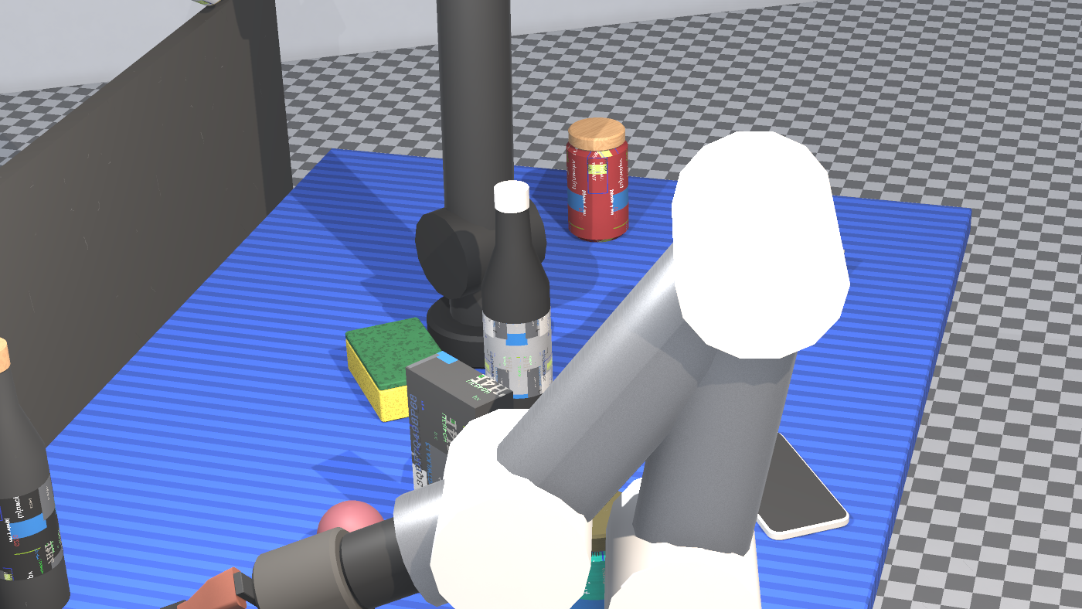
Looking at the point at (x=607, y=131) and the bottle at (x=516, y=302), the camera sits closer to the bottle at (x=516, y=302).
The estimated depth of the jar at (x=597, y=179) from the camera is 2.13 m.
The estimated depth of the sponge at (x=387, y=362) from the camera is 1.87 m.
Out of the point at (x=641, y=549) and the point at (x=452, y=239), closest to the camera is the point at (x=641, y=549).
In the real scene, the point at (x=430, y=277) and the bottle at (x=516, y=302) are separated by 0.19 m, point to point.
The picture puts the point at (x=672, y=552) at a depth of 1.31 m.
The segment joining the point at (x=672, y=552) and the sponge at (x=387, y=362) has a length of 0.61 m.
